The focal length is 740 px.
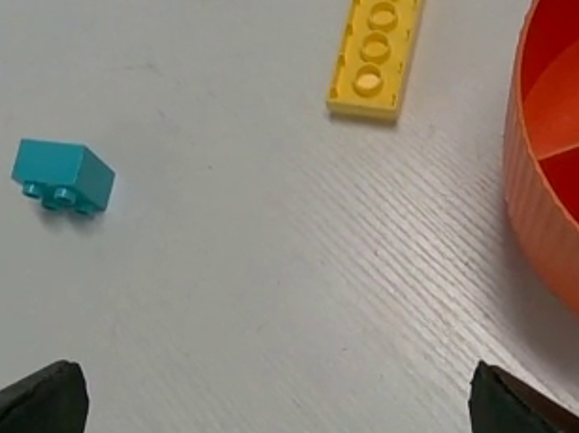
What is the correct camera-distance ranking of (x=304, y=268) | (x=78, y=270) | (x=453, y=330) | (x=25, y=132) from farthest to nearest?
(x=25, y=132) > (x=78, y=270) > (x=304, y=268) > (x=453, y=330)

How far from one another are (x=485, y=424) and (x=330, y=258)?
0.19m

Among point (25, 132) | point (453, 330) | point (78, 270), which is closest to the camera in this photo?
point (453, 330)

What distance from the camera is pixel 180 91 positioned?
1.186 ft

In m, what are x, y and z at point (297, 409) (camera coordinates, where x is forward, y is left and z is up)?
(0.299, -0.003, -0.080)

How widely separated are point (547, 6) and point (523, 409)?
0.17m

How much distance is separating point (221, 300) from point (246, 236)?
0.03m

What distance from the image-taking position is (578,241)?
0.21 m

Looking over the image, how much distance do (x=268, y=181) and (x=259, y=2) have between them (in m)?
0.09

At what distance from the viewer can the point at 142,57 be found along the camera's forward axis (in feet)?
1.22

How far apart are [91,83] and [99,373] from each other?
14.4 centimetres

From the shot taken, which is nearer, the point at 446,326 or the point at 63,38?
the point at 446,326

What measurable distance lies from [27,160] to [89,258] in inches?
1.99

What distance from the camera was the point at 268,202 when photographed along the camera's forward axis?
13.12 inches

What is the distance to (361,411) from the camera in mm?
293

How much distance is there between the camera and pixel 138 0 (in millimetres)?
384

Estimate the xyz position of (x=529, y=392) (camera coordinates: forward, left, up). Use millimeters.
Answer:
(124, -41, -30)

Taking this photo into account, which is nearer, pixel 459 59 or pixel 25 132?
pixel 459 59

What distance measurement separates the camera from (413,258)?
311 mm

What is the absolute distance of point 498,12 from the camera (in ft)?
1.12

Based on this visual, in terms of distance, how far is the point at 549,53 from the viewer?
0.941ft

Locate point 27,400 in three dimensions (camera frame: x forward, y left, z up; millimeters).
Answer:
(119, 43, -30)

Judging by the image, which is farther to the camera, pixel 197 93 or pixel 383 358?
pixel 197 93
